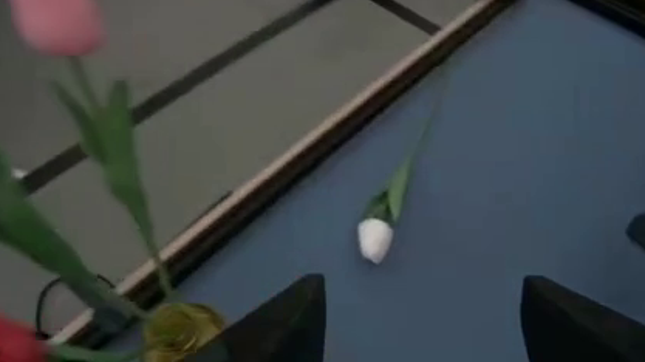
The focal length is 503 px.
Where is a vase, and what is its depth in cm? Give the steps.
Location: (180, 337)
Edge pixels: (142, 349), (211, 307)
Span in pixels = sqrt((211 - 142)^2 + (349 - 307)^2) = 81 px
Real span ≈ 5.4 cm
Distance from the camera = focal length * real span / span in pixels = 503 * 5.4 / 81 = 33.5 cm
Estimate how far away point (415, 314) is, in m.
0.474
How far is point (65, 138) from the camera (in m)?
1.608
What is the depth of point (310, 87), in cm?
182.7
